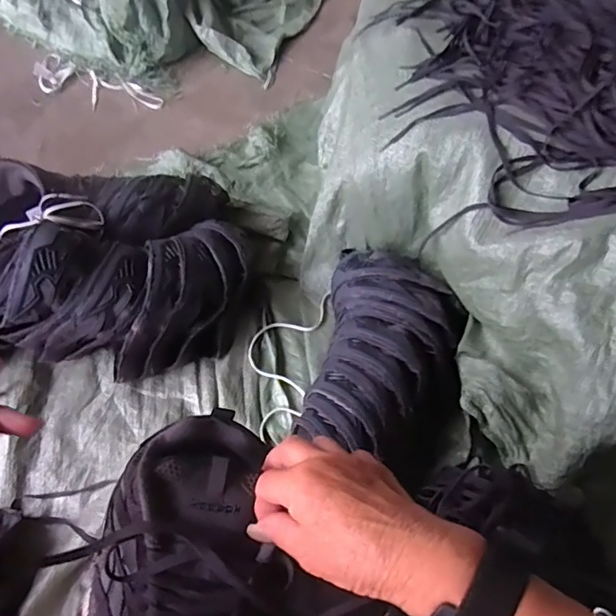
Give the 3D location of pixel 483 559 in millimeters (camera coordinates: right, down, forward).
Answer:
(86, 124, 251)

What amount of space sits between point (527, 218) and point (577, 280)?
10.6cm

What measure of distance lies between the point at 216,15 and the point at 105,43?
0.264m

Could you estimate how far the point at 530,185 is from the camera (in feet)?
2.352

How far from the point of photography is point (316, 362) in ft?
2.898

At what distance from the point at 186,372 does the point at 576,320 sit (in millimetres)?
570

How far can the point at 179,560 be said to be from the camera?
1.027ft

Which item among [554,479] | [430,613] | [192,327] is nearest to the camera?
[430,613]

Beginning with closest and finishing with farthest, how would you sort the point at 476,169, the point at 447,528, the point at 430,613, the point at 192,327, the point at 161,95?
the point at 430,613, the point at 447,528, the point at 476,169, the point at 192,327, the point at 161,95

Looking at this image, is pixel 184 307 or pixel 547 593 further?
pixel 184 307

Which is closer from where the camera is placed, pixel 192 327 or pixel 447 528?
pixel 447 528

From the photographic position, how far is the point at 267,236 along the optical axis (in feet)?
3.148

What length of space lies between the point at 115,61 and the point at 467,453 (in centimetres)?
113.2

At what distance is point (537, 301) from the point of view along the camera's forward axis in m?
0.669

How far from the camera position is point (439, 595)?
0.791 ft

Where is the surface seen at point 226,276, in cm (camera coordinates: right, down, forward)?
(-12.8, -4.6, 82.4)

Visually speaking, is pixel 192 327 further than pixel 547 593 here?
Yes

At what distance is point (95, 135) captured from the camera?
3.865ft

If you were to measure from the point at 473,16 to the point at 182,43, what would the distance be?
730mm

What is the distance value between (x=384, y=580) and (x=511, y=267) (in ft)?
1.743

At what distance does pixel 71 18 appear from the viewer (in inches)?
50.30

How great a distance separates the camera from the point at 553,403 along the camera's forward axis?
68.7 centimetres

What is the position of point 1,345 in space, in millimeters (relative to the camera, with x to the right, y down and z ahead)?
(-492, 61, 812)
